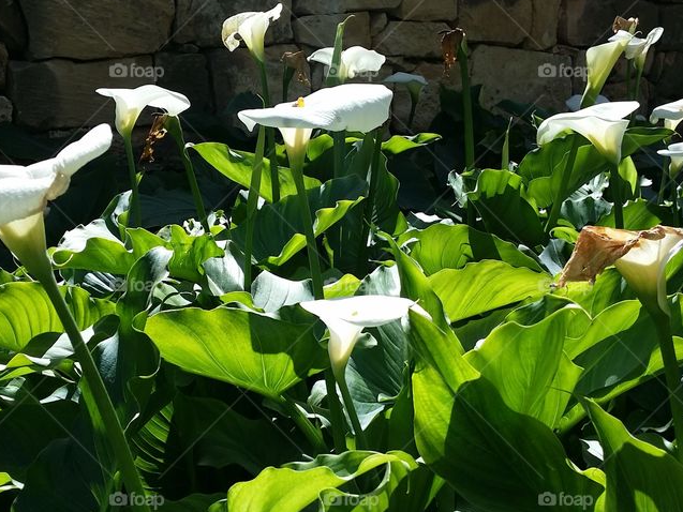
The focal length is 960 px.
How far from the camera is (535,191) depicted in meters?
1.49

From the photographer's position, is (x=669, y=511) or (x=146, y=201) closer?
(x=669, y=511)

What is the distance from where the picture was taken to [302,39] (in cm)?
308

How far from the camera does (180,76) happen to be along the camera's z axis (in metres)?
2.93

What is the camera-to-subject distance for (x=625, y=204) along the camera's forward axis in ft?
4.86

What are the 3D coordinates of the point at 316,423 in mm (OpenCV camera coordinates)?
(-22, 148, 844)

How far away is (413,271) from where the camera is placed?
78 centimetres

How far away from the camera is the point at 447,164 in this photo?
259 centimetres

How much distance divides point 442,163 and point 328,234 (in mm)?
1357

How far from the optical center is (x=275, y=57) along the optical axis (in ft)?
10.0

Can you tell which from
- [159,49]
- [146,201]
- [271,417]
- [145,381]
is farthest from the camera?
[159,49]

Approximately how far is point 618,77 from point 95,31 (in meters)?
2.24

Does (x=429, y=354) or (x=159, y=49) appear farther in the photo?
(x=159, y=49)

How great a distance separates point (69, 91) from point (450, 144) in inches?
43.5

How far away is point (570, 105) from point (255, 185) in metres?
1.30

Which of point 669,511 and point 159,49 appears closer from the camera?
point 669,511

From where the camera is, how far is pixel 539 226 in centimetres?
139

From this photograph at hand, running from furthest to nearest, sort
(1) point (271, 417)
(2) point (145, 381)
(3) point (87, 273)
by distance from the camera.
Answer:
(3) point (87, 273) → (1) point (271, 417) → (2) point (145, 381)

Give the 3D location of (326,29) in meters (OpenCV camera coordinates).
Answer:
(-0.05, -0.73, 3.10)

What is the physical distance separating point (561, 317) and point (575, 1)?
11.1ft

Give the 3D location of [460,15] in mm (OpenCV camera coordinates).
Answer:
(429, -868, 3457)

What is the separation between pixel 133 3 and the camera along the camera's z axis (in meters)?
2.81

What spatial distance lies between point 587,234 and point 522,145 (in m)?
2.15
